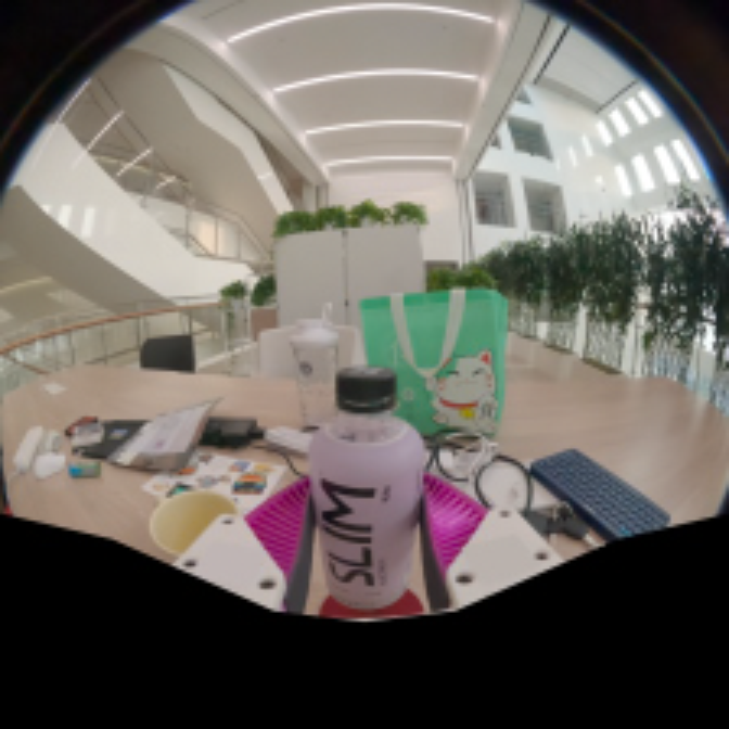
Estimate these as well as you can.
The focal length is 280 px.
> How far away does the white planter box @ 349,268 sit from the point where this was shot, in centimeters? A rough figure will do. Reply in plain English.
The camera is separated from the white planter box @ 349,268 by 276 cm.
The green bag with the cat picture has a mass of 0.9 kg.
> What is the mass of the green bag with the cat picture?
0.9 kg
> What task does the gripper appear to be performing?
The gripper appears to be grasping or releasing a bottle at the table.
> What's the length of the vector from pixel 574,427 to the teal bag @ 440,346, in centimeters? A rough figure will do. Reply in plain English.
The distance from pixel 574,427 to the teal bag @ 440,346 is 36 cm.
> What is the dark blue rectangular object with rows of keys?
A keyboard
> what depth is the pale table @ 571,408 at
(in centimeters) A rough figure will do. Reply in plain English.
The pale table @ 571,408 is at a depth of 58 cm.
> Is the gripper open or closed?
The gripper is partly open, with its fingers on either side of a bottle.
